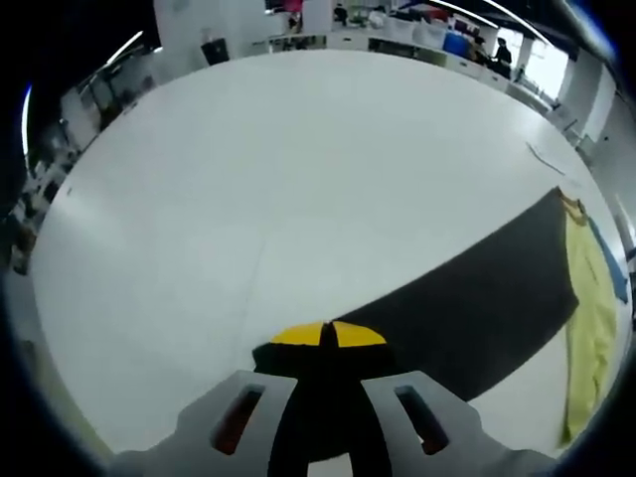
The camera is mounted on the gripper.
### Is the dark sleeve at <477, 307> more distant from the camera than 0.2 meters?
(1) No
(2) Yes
(1) No

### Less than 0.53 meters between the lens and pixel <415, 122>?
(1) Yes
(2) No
(1) Yes

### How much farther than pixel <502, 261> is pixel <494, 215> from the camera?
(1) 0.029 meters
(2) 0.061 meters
(1) 0.029 meters

